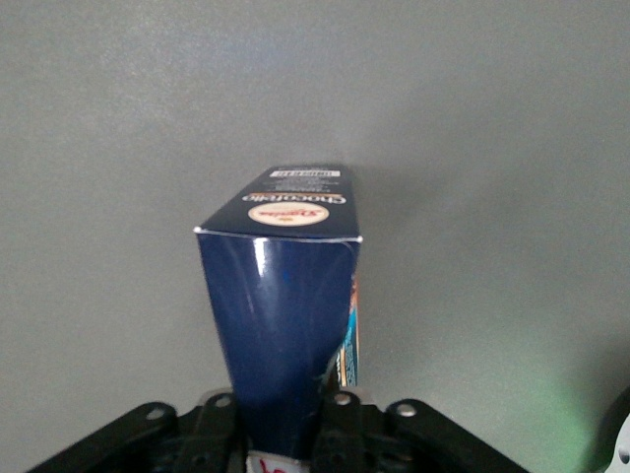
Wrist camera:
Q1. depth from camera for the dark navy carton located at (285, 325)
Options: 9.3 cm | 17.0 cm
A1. 9.3 cm

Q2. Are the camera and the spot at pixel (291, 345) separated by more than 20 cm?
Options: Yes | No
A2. No

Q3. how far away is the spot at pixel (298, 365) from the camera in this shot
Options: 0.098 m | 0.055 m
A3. 0.098 m

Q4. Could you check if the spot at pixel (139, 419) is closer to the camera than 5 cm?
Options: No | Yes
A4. No

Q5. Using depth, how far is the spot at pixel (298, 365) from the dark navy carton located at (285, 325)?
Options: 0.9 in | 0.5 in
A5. 0.5 in

